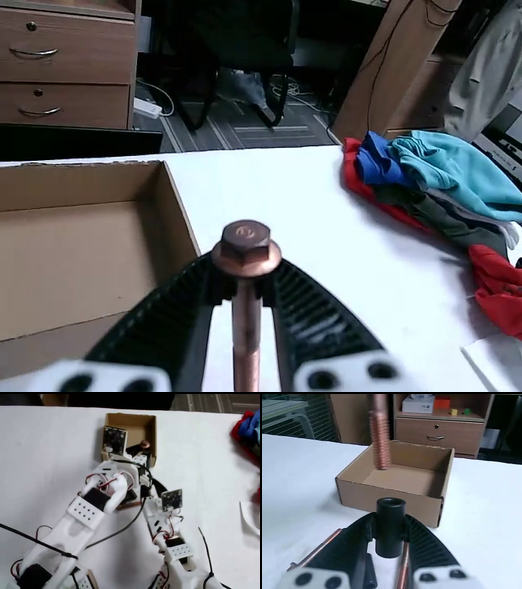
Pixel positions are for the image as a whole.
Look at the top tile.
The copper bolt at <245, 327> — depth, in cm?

Roughly 13.0 centimeters

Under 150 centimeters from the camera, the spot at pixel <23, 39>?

Yes

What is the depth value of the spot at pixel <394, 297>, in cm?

Roughly 38.8 centimeters

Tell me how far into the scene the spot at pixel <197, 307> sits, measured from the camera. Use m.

Roughly 0.100 meters

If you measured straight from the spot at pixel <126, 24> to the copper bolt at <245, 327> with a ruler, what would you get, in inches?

Roughly 42.3 inches

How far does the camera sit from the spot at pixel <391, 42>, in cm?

Roughly 173.9 centimeters

